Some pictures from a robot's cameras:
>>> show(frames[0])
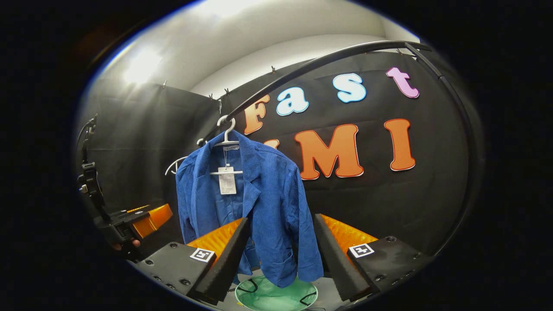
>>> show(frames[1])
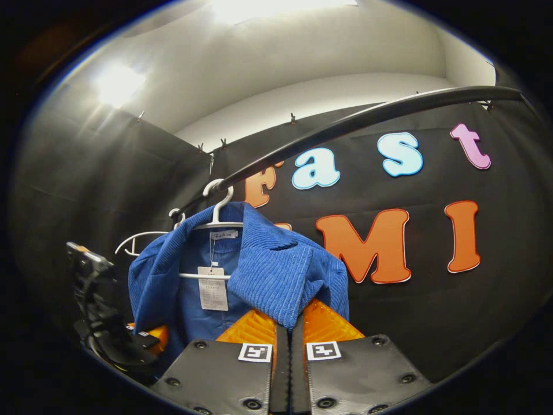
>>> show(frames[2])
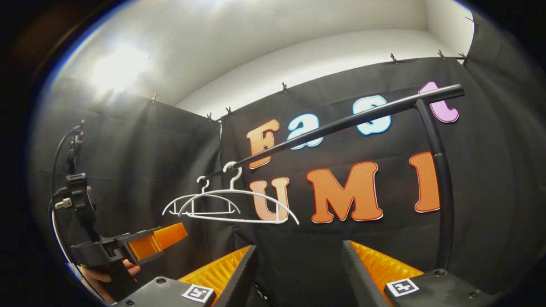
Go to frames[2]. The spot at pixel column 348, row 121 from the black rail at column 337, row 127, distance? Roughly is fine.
0.02 meters
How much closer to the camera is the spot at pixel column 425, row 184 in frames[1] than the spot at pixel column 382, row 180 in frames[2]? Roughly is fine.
0.15 meters
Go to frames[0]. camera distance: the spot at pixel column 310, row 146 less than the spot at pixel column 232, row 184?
no
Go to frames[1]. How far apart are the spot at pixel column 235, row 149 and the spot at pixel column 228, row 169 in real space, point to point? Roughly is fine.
0.19 meters
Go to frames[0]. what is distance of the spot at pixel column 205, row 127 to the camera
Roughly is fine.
1.13 meters
